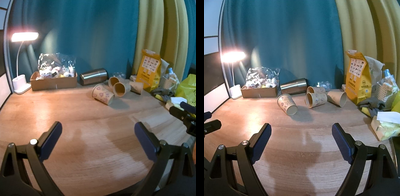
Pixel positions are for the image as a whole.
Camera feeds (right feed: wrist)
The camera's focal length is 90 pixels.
1. Tell me the distance from the camera to the toppled steel tumbler at (294,87).
532 mm.
2. Tell me the distance from the camera to the teal curtain at (287,45).
497 mm.
3. Tell me the distance from the camera to the spot at (316,171).
175 mm.
4. Tell me the distance from the camera to the spot at (317,54).
521 mm.
5. Tell me the distance from the camera to the spot at (306,27).
432 mm.
6. Tell me the distance from the camera to the spot at (336,78).
585 mm.
7. camera to the spot at (335,42) distance pls
473 mm.
